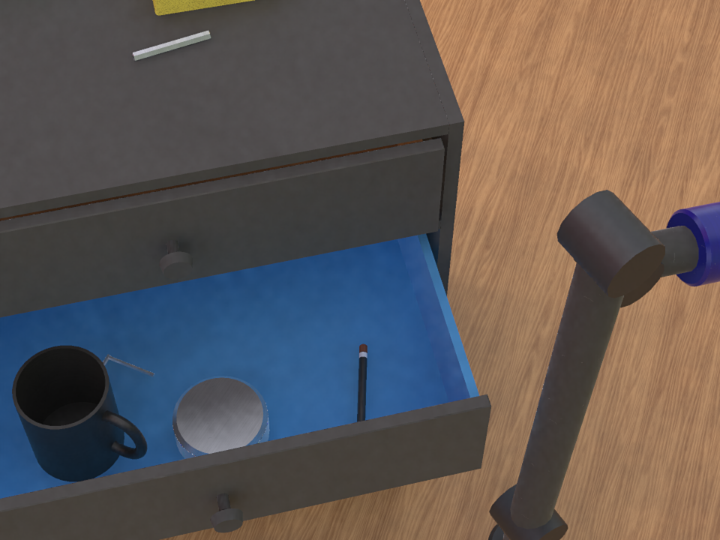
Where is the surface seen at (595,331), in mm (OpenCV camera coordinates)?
(185, 48, 1134)

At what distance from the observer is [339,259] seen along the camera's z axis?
1.418 m

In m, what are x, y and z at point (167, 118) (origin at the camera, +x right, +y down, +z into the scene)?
(-0.157, -0.123, 1.176)

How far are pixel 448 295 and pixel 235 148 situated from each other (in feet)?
2.042

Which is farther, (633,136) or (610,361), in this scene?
(633,136)

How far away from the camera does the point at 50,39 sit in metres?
1.224

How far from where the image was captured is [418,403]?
52.30 inches

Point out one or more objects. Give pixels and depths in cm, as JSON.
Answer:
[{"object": "pen", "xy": [362, 382], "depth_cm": 133.2}, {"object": "hex key", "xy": [127, 364], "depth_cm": 134.6}]

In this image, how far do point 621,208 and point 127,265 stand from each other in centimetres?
41.4

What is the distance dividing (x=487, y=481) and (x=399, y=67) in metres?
0.569

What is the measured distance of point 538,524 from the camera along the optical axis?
1422mm

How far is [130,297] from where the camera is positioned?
1.392 metres

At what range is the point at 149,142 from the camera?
1.161 meters

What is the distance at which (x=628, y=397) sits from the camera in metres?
1.655

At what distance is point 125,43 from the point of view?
4.007 feet

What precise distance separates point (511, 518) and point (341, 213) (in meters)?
0.407

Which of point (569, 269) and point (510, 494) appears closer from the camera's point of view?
point (510, 494)

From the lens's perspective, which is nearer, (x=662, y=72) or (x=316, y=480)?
(x=316, y=480)
